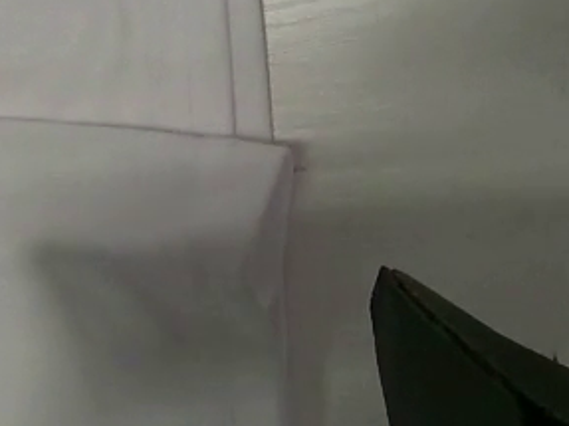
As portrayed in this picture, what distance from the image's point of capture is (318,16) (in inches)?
6.28

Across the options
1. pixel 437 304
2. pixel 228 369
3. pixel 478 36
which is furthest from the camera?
pixel 228 369

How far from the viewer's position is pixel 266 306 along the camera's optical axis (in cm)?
17.9

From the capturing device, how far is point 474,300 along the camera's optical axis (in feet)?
0.564

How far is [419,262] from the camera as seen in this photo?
0.562 ft

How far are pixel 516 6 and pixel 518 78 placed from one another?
1.4 cm

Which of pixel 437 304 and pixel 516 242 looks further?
pixel 516 242

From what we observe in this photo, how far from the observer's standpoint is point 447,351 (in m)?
0.113

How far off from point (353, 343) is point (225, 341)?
30mm

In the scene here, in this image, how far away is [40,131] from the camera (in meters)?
0.175

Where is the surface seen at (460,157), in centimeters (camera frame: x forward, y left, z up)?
(16.4, -3.6, 1.1)

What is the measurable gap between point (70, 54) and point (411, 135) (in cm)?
7.6

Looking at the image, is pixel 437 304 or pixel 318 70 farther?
pixel 318 70

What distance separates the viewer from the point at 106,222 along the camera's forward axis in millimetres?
179

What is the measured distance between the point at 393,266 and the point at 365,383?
2.9cm

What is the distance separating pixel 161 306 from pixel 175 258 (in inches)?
0.50

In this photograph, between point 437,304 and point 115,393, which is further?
point 115,393

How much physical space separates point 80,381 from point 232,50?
9.1cm

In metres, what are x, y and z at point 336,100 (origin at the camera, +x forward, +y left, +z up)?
(0.164, -0.010, 0.024)

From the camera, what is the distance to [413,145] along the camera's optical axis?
0.164 meters

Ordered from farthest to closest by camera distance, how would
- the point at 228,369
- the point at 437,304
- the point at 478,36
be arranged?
the point at 228,369 → the point at 478,36 → the point at 437,304

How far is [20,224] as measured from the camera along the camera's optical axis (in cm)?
18.2

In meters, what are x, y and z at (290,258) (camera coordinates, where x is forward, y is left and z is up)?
(0.175, -0.001, -0.010)
